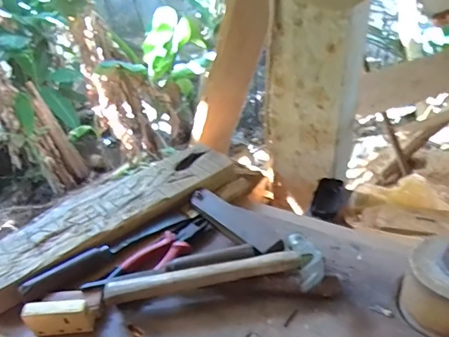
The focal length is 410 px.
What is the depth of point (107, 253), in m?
0.617
